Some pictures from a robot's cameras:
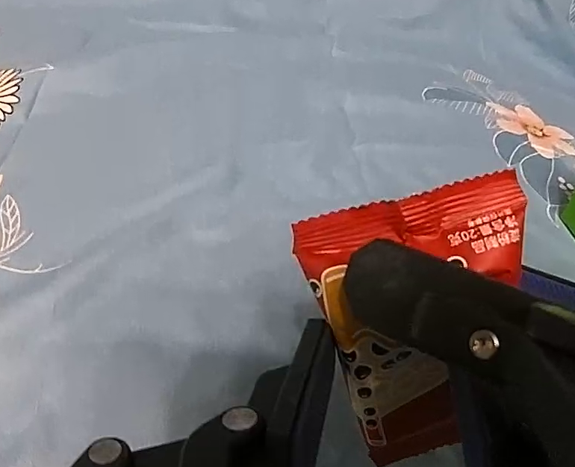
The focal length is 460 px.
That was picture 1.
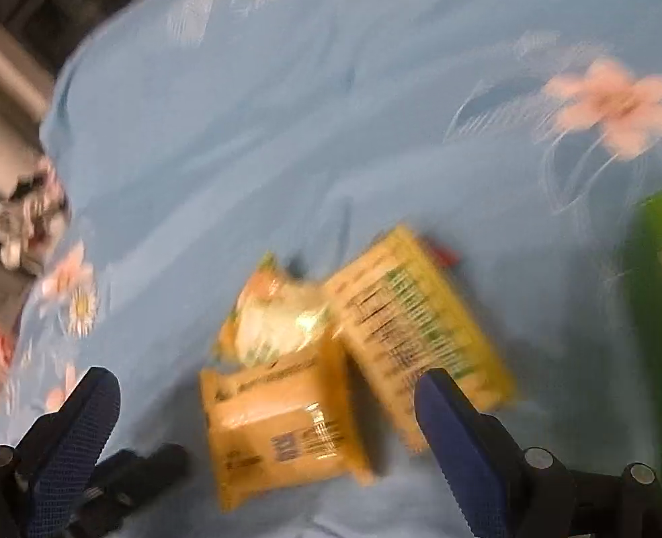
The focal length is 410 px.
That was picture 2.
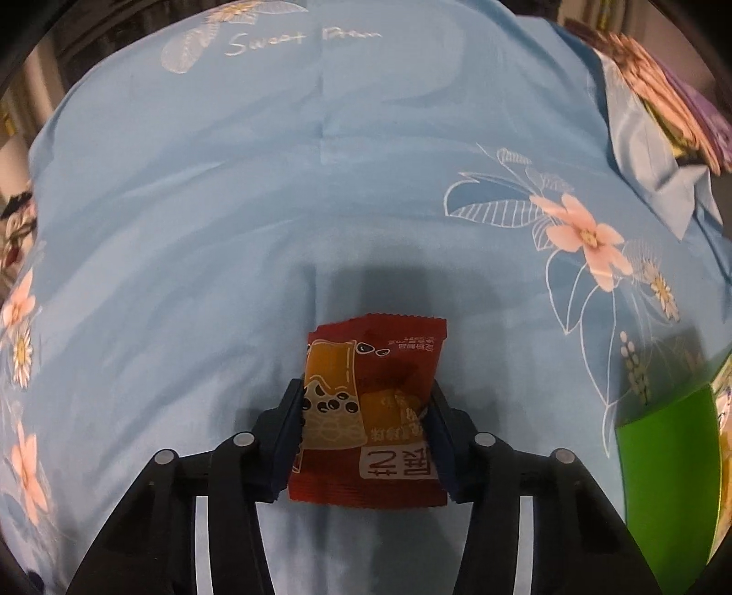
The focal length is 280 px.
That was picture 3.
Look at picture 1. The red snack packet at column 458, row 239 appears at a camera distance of 104 mm.
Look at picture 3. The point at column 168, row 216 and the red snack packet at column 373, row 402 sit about 204 mm from each other.
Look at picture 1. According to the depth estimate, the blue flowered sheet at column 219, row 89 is 354 mm from the camera.
